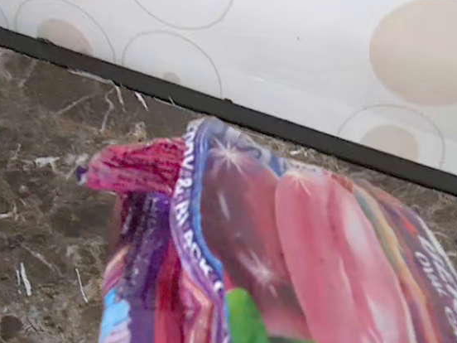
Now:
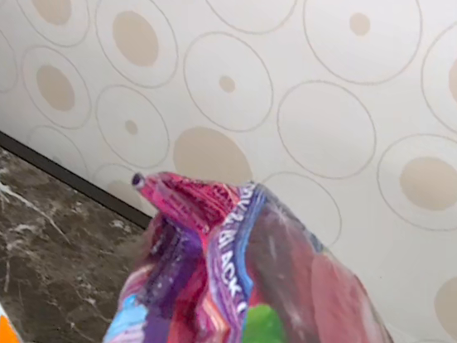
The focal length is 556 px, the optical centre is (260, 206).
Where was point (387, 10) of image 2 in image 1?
out of view
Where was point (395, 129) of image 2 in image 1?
out of view
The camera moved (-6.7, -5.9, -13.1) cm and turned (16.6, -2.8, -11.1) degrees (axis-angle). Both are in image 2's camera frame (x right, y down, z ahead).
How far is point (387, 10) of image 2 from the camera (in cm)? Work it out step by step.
Same point in image 1: out of view, so can't triangulate
Depth by eye ~ 45.4 cm
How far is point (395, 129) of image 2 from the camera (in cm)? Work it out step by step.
Same point in image 1: out of view, so can't triangulate
Depth by eye ~ 51.2 cm
